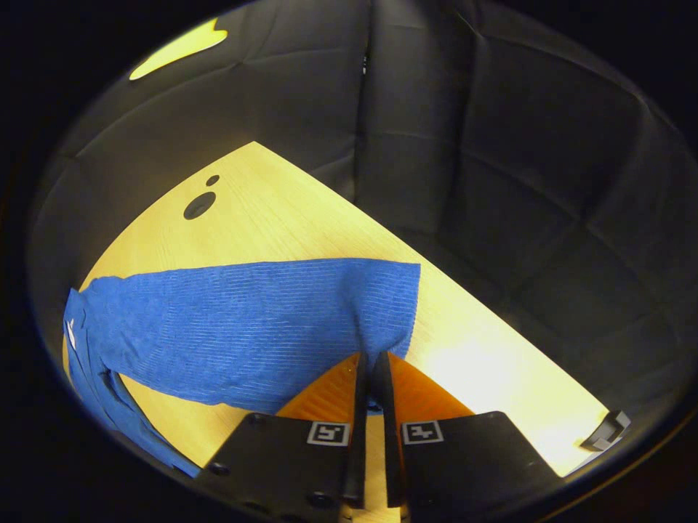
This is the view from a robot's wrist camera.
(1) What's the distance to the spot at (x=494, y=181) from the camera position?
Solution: About 37 cm.
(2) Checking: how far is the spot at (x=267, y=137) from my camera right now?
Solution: About 38 cm.
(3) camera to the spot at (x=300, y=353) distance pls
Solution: About 13 cm.
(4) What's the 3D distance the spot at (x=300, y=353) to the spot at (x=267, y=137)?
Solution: About 45 cm.
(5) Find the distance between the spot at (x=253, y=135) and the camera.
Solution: About 36 cm.
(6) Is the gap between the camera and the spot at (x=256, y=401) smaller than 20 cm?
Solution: Yes.
